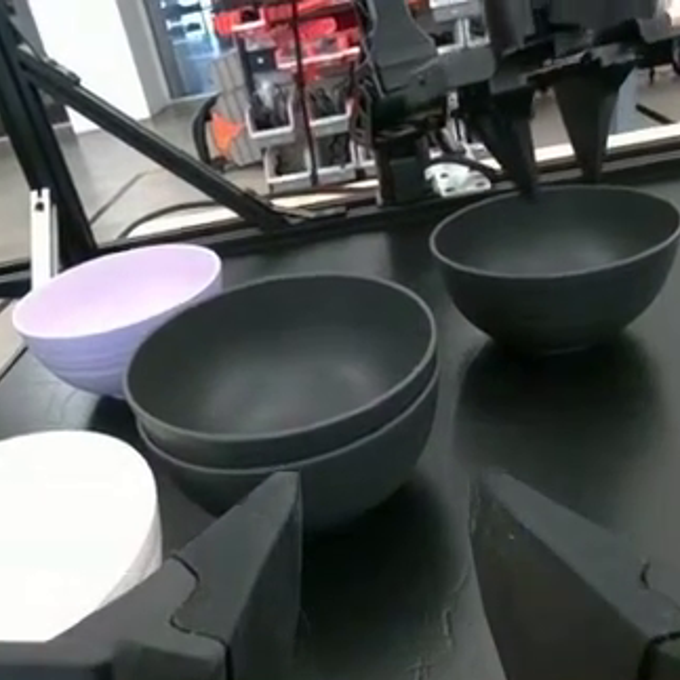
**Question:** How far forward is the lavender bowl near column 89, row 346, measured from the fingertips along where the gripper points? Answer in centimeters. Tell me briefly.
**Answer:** 30.7 cm forward.

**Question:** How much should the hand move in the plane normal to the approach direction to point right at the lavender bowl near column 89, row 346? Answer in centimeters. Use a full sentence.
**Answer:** Move the gripper 15.2 cm to the left and 7.0 cm down.

